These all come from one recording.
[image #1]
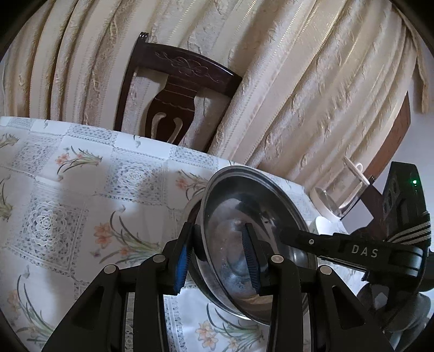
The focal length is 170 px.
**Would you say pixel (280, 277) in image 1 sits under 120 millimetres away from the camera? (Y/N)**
Y

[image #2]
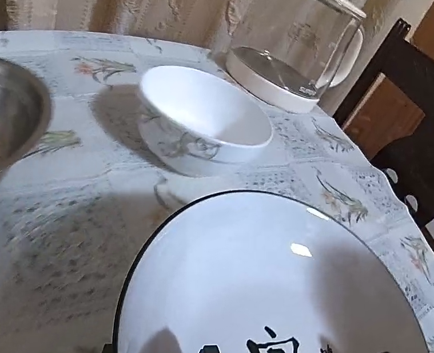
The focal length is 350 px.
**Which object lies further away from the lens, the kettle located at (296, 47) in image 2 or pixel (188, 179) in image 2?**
the kettle located at (296, 47) in image 2

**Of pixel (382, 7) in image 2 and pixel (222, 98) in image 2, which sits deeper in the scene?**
pixel (382, 7) in image 2

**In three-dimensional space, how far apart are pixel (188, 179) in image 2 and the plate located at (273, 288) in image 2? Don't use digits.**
one hundred thirty-nine millimetres

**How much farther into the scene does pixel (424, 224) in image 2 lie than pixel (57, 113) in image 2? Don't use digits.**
two hundred ninety-seven millimetres

